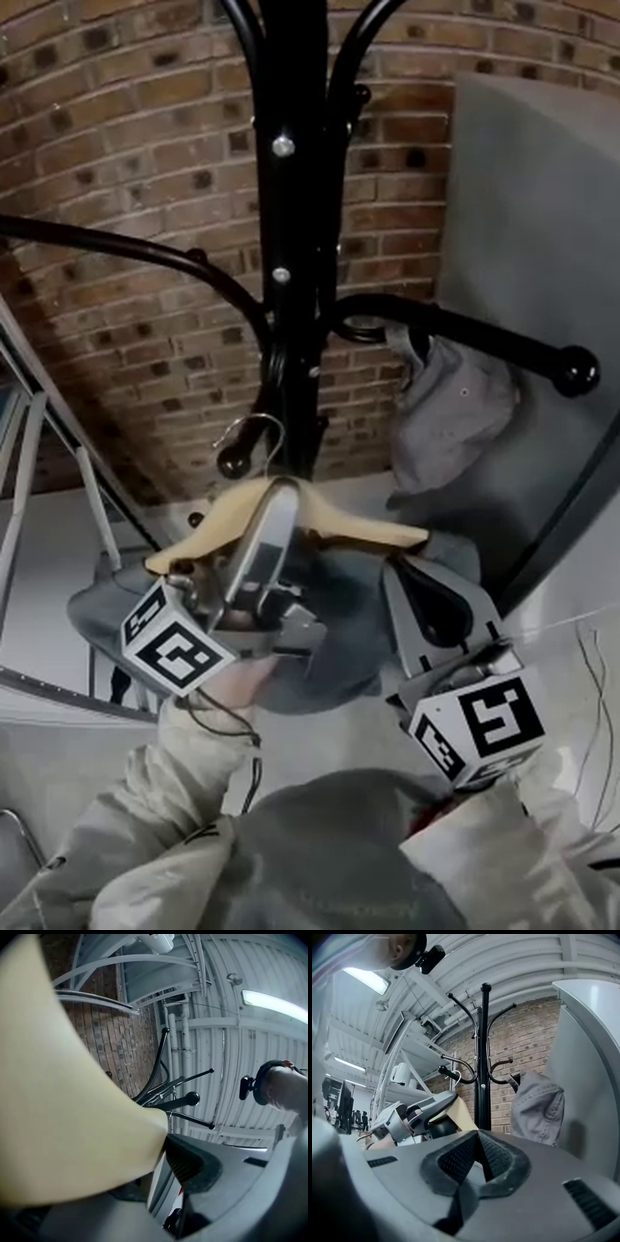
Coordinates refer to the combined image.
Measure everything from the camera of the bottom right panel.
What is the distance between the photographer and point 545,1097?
131 mm

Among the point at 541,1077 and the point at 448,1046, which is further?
the point at 448,1046

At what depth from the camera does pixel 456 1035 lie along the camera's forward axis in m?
1.357

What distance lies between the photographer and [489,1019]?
3.360 feet

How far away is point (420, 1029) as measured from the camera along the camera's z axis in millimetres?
1270

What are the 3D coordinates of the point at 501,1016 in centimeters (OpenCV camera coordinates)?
(42.3, -91.7, 91.8)

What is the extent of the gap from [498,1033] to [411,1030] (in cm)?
86.5

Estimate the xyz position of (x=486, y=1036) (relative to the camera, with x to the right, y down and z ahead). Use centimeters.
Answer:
(5.1, -13.7, 21.8)

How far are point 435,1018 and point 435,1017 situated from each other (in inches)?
1.01

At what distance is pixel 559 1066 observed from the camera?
0.239 m

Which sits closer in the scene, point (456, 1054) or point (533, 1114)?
point (533, 1114)

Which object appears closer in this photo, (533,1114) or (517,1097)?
(533,1114)

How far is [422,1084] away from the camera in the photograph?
681 millimetres

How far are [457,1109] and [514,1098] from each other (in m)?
0.122

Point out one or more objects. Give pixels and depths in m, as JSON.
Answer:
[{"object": "grey garment", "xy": [539, 1106], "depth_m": 0.136}, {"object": "rack", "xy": [483, 1066], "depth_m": 0.268}]

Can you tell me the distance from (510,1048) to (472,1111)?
70.1cm

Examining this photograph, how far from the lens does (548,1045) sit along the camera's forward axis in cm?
54.2

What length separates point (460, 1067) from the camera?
1.088 meters
